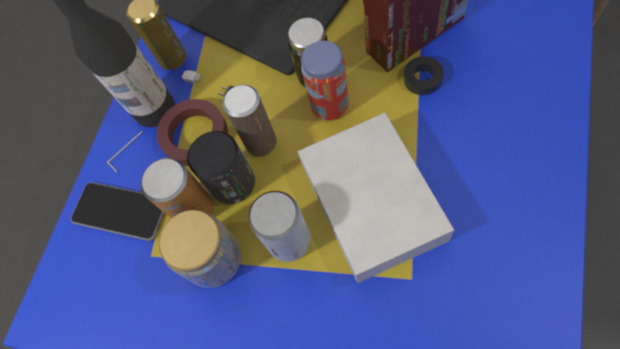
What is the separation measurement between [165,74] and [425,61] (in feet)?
1.504

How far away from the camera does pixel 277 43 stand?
0.872 m

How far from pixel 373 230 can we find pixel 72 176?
4.833 feet

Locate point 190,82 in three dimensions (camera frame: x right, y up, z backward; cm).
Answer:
(-21.1, 16.3, -87.3)

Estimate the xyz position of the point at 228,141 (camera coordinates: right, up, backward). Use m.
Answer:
(-0.115, 0.046, -0.690)

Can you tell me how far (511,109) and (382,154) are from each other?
233 millimetres

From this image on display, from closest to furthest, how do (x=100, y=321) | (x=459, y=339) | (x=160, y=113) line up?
1. (x=459, y=339)
2. (x=100, y=321)
3. (x=160, y=113)

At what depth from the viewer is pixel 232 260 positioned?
0.690m

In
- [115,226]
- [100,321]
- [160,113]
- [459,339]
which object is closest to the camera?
[459,339]

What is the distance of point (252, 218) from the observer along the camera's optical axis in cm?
62.6

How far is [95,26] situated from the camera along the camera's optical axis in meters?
0.655

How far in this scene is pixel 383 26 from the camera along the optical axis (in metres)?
0.741

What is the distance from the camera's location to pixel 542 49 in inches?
31.94

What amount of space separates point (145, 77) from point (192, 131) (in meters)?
0.121

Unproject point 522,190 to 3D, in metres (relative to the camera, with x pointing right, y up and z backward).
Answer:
(0.311, -0.023, -0.721)

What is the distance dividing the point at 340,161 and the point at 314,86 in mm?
115

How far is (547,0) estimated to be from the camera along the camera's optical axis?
849 millimetres

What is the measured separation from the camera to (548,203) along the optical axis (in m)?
0.708

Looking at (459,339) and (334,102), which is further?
(334,102)

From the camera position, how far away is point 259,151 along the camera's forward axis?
0.776m

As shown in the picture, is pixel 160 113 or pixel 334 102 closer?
pixel 334 102

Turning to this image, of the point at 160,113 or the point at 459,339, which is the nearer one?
the point at 459,339

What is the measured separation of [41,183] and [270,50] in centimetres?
132.6
